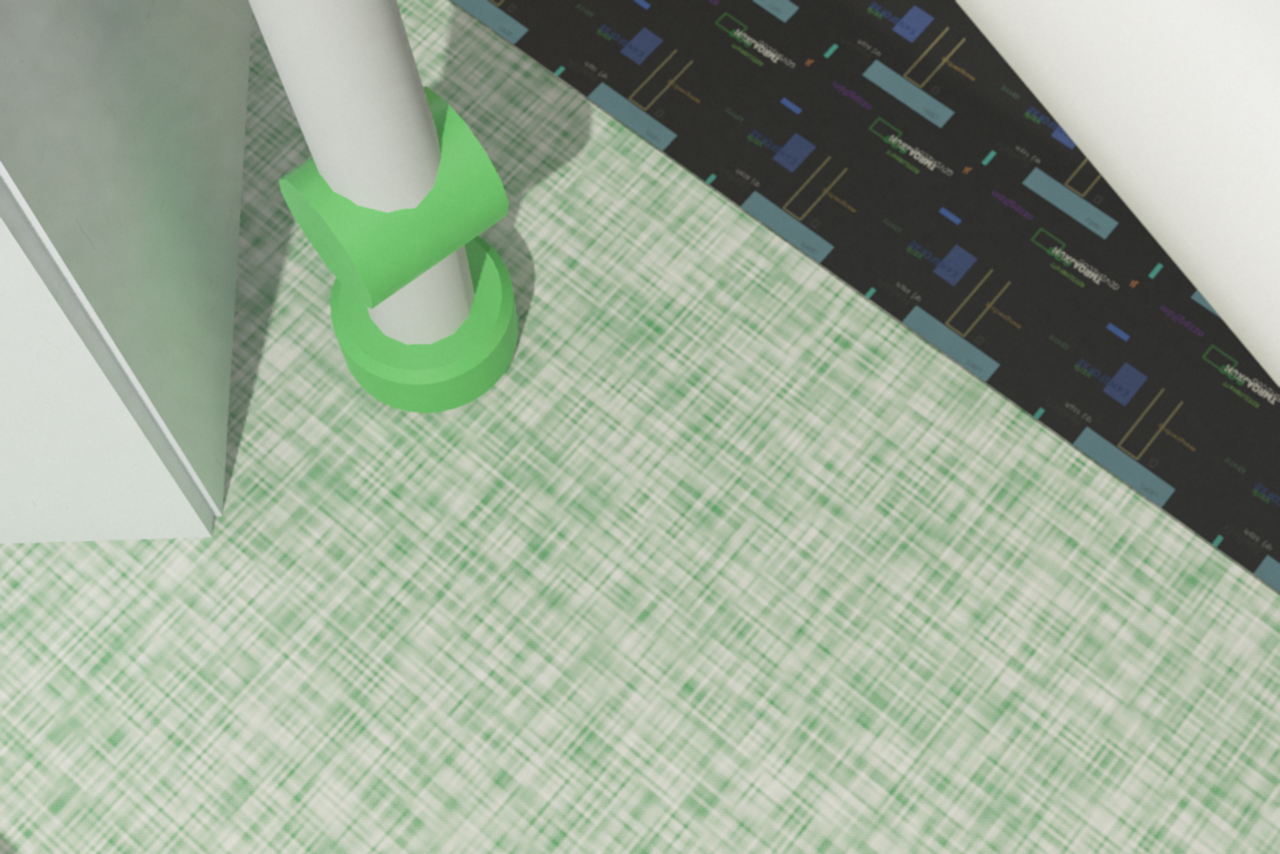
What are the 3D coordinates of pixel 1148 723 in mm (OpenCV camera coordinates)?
(183, 107, 679)

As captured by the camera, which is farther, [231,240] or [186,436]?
[231,240]

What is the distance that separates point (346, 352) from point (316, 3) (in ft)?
0.657

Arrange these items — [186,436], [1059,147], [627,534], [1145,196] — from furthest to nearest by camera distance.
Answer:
[1059,147]
[627,534]
[186,436]
[1145,196]

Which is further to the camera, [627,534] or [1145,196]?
[627,534]

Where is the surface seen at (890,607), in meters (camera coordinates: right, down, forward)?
(0.093, 0.067, 0.697)

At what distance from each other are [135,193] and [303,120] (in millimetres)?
64

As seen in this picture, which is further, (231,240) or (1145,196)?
(231,240)

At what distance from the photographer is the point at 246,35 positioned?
787 millimetres

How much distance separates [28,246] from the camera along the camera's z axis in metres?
0.505

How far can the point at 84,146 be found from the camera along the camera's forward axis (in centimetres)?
54.8

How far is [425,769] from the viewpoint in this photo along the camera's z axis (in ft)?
2.215

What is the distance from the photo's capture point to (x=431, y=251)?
2.065ft

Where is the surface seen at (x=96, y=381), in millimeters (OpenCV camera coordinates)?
(-167, -14, 578)

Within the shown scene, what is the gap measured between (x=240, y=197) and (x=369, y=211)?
0.563 feet

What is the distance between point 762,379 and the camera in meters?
0.733

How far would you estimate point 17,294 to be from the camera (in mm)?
523

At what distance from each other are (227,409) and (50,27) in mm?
234

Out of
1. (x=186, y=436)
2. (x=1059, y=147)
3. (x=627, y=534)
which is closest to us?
(x=186, y=436)

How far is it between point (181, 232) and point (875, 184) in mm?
876

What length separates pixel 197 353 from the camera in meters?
0.681

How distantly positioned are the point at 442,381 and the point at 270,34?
18.6 centimetres

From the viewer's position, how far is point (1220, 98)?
194 millimetres
